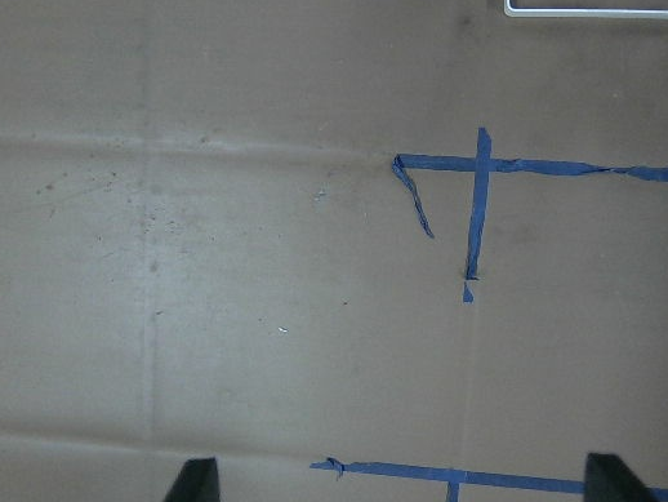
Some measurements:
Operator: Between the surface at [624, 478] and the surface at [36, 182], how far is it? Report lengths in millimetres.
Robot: 468 mm
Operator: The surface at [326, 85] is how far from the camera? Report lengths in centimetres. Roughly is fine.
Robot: 44 cm
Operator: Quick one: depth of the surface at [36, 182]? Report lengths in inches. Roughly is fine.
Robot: 19 in
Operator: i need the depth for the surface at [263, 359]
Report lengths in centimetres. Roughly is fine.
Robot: 47 cm
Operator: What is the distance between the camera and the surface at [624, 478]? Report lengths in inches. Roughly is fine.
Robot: 5 in
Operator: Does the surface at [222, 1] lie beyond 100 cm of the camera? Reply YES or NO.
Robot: NO
